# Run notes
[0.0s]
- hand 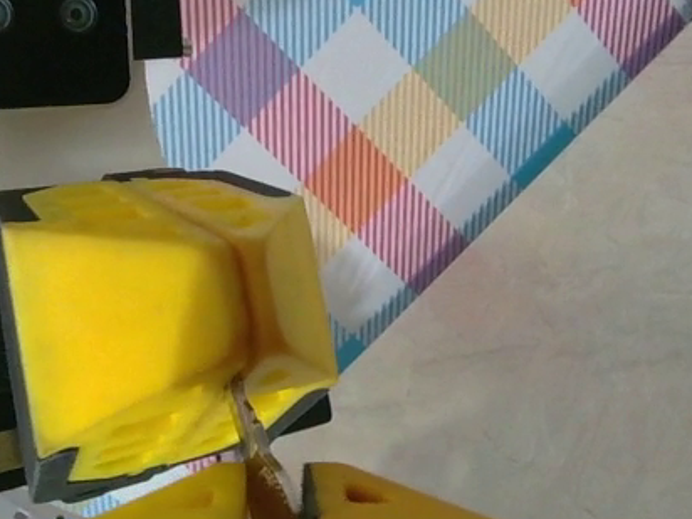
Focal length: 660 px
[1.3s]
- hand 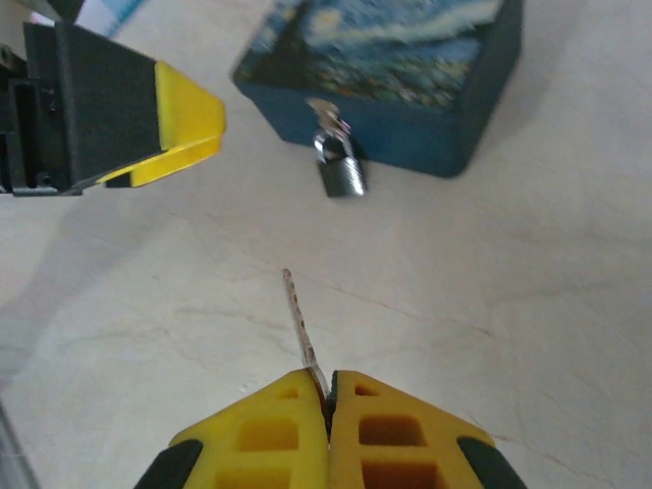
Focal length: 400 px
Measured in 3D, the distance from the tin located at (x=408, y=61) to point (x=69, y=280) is 36.8 centimeters.
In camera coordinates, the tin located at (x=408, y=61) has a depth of 23.0 centimeters.
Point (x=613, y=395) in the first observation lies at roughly 44.4 centimeters from the camera.
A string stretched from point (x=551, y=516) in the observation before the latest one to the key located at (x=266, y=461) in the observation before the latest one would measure 37.5 centimeters.
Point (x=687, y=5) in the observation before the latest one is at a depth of 78.5 centimeters.
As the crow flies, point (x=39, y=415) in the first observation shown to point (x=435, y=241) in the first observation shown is 72.3 centimeters.
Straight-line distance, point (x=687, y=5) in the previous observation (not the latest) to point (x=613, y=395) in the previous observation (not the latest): 55.0 centimeters.
